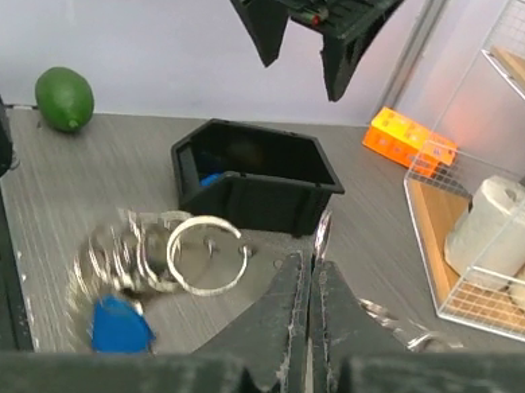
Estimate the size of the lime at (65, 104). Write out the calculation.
Actual span ≈ 7.7 cm
Edge pixels: (65, 67), (65, 132)
Span in pixels = 132 - 67 = 65 px
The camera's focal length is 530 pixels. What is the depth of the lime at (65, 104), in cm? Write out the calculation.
Distance from the camera = focal length · actual span / span in pixels = 530 · 7.7 / 65 = 62.8 cm
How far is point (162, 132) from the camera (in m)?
0.71
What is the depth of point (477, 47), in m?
0.91
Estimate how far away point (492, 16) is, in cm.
88.5
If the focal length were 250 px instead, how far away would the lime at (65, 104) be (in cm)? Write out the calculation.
Distance from the camera = focal length · actual span / span in pixels = 250 · 7.7 / 65 = 29.6 cm
